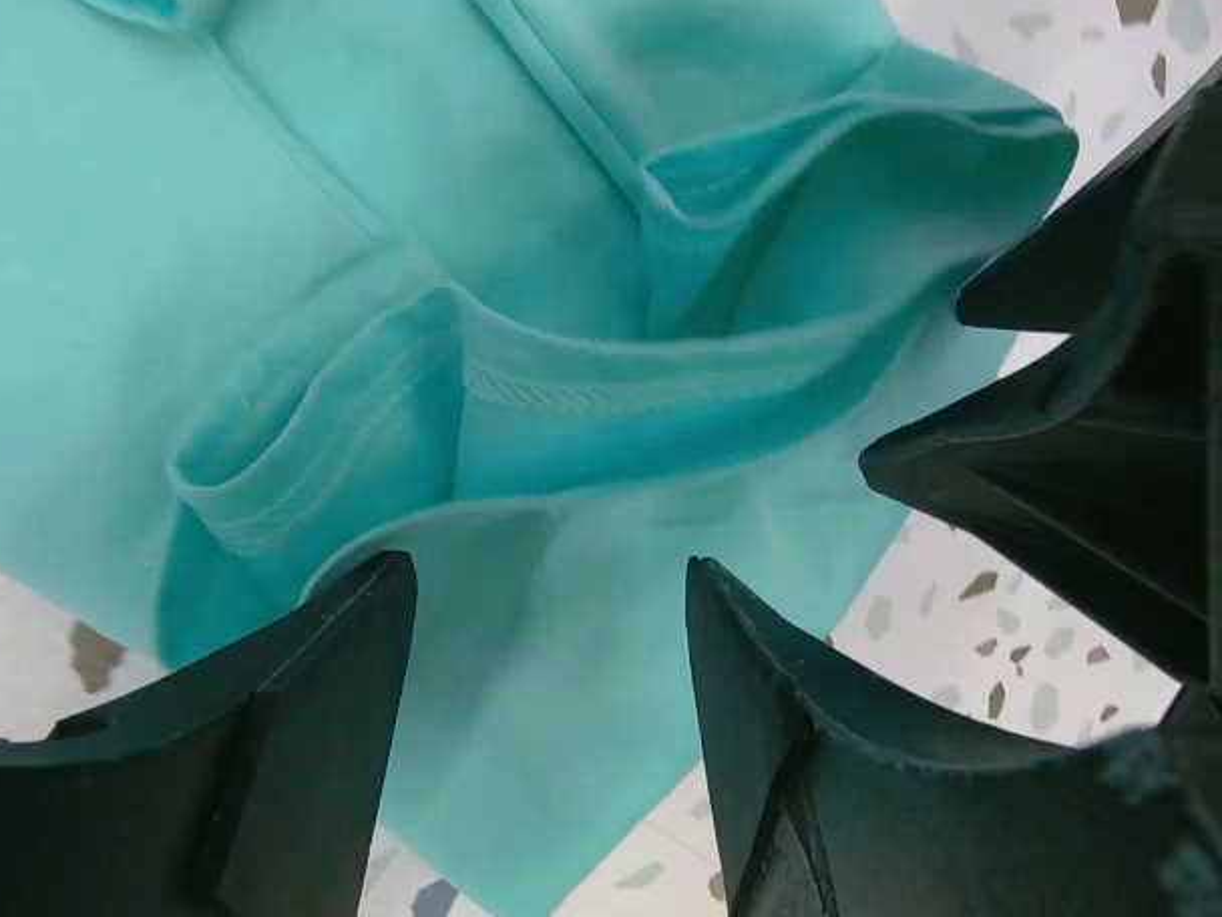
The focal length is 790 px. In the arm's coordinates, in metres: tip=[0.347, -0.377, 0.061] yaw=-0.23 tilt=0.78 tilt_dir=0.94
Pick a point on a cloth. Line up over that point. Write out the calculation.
Cloth: pixel (535, 272)
Spot straight below the gripper: (511, 538)
Offset right in the image ≈ 0.012 m
Offset up in the image ≈ 0.059 m
Image right, in the arm's axes = (cos(yaw), sin(yaw)) = (cos(-0.23), sin(-0.23)) = (0.974, -0.228)
Image up, in the arm's axes = (-sin(yaw), cos(yaw)) = (0.228, 0.974)
Move = offset right * image right + offset up * image up = 0.012 * (0.974, -0.228) + 0.059 * (0.228, 0.974) = (0.025, 0.055) m
Goal = tip + move = (0.347, -0.377) + (0.025, 0.055) = (0.372, -0.322) m
Distance to move = sqrt(0.025^2 + 0.055^2) = 0.060 m
Lined up already (within 0.02 m)? 0.060 >= 0.02, so no
